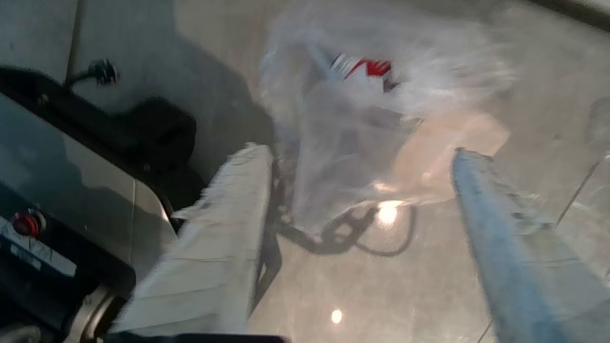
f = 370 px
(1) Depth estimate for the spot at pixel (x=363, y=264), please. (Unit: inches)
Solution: ~23.4 in
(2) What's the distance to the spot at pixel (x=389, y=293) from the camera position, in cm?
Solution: ~59.5 cm
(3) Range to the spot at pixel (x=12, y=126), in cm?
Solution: ~40.5 cm
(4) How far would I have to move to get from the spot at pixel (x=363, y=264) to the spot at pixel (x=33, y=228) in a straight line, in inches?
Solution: ~17.3 in
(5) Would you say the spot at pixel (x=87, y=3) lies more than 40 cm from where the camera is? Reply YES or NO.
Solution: YES
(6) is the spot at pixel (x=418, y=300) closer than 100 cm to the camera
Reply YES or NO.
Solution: YES
